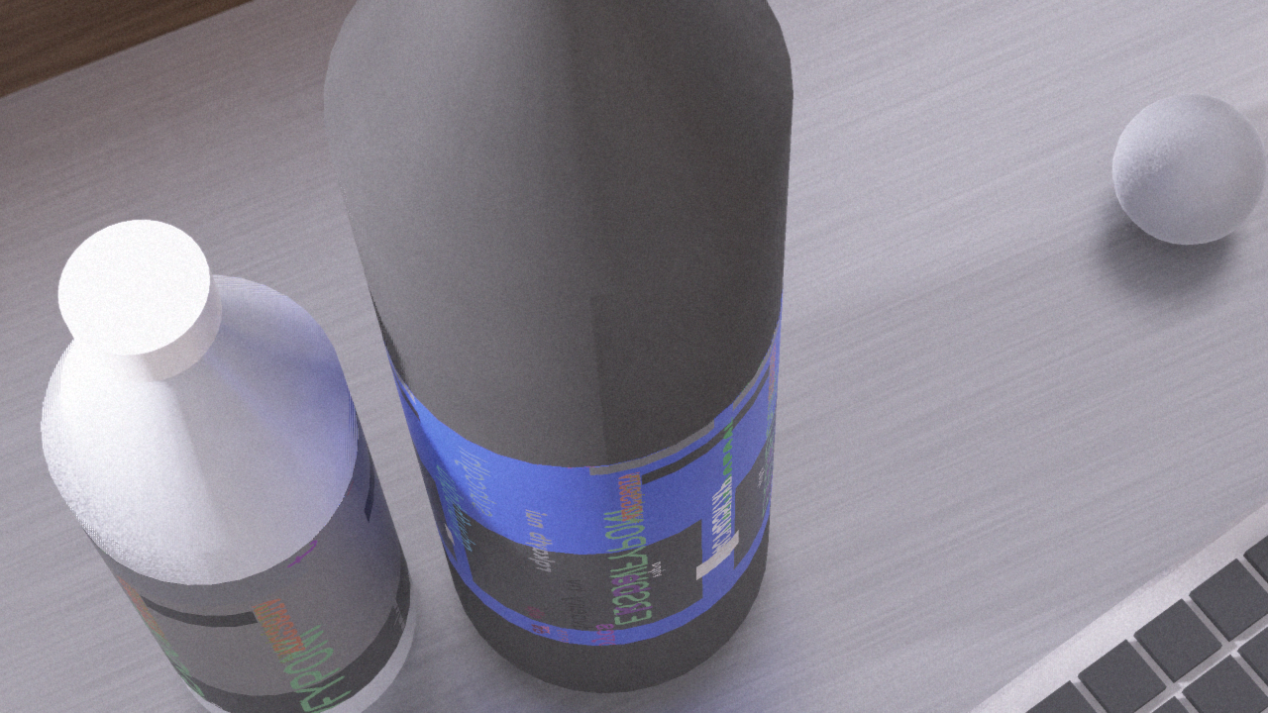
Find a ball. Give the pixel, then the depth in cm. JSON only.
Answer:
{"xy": [1190, 168], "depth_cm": 65.4}

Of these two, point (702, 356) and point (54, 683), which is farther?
point (54, 683)

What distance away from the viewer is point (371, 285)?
47.3 cm

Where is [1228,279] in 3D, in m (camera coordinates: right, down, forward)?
(0.171, -0.022, 0.683)

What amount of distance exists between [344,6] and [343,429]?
24.6 cm

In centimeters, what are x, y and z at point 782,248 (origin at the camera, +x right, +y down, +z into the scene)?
(3.0, -2.2, 48.0)

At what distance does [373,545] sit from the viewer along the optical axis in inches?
22.59

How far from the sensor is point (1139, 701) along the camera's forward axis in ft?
2.01

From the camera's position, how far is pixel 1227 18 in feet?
2.37

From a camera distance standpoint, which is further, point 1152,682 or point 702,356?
point 1152,682

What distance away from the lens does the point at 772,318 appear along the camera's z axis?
49.7 cm

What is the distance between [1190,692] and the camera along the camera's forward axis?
0.61 meters

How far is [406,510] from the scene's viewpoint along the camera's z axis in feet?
2.17

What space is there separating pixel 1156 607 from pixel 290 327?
24.9 centimetres

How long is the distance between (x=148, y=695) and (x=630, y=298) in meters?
0.27

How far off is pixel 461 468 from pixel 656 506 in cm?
4.4

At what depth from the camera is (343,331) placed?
0.69m

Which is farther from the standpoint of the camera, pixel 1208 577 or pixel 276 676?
pixel 1208 577
